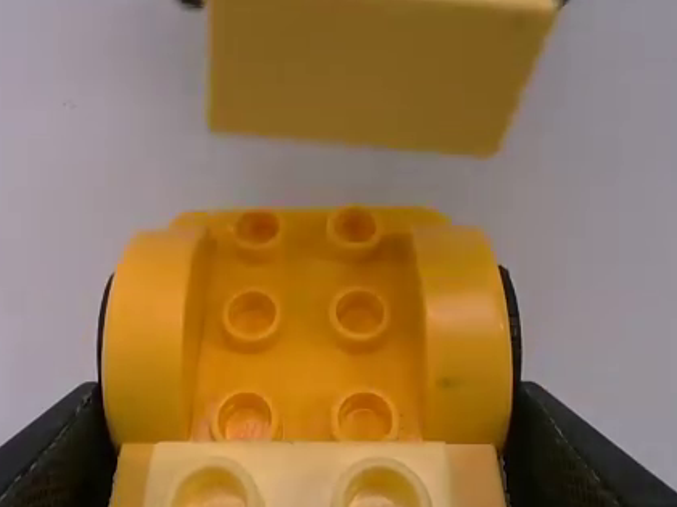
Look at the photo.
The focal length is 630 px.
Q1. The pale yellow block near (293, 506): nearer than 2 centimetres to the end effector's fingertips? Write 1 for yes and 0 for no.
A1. 0

